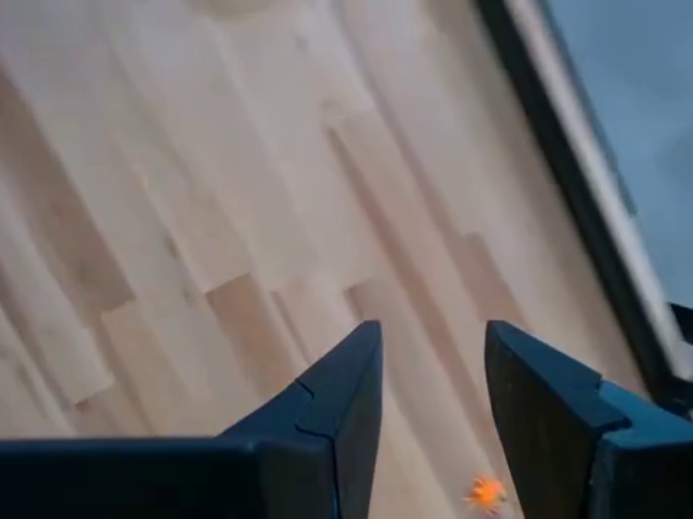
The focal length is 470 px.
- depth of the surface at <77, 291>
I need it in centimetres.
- 36.3 cm
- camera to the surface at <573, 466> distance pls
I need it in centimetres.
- 6.1 cm
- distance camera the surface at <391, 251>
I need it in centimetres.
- 35.6 cm
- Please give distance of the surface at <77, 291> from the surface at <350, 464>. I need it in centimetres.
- 35.4 cm
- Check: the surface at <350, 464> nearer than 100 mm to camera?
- yes
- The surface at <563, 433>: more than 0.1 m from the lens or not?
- no
